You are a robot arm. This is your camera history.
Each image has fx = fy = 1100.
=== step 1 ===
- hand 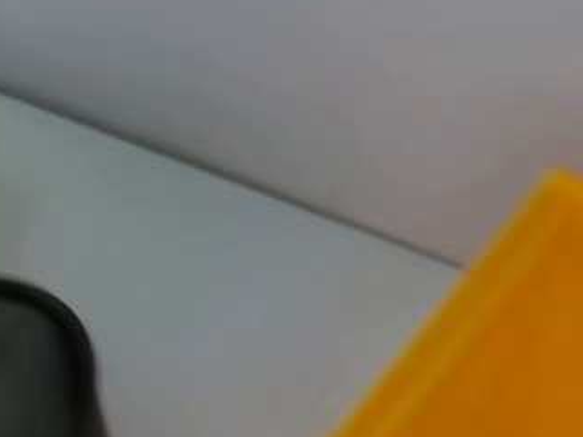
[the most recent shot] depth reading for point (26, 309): 0.302 m
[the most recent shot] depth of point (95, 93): 0.496 m
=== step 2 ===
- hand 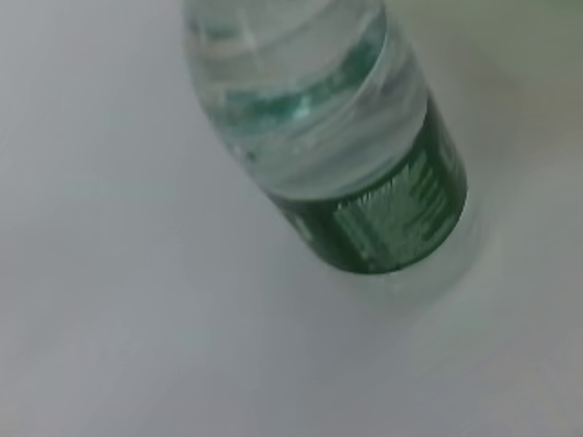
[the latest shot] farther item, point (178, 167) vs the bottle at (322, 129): point (178, 167)
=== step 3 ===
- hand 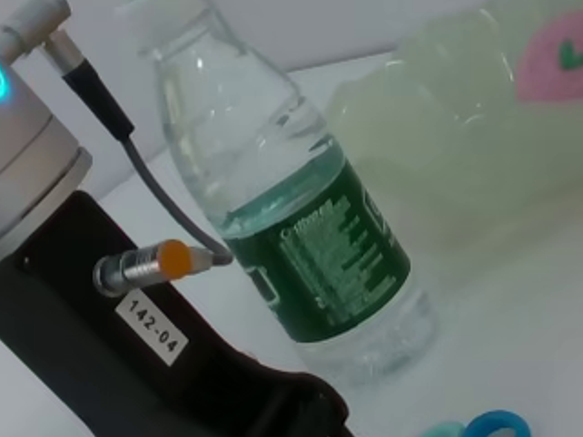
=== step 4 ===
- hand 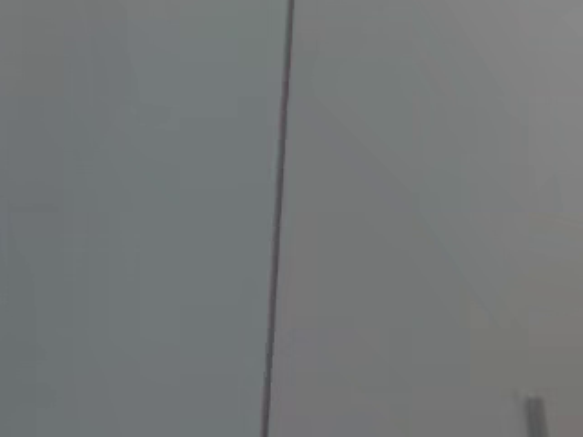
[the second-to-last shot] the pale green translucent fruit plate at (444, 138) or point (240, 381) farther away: the pale green translucent fruit plate at (444, 138)
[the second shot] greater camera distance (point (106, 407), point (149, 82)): point (149, 82)
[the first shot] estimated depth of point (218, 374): 0.405 m
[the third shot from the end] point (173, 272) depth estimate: 0.418 m
